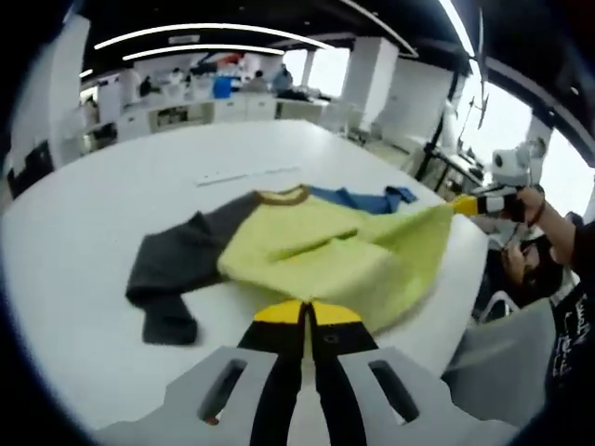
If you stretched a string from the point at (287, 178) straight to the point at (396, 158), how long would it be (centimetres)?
Roughly 339.5 cm.
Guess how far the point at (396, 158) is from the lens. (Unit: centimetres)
I'd say 322.8 cm.
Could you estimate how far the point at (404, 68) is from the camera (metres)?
Around 2.968 m.
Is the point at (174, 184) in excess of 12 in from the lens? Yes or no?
yes
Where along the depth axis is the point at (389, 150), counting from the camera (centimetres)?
356.3 cm or so.
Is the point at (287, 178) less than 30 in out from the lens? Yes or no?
yes
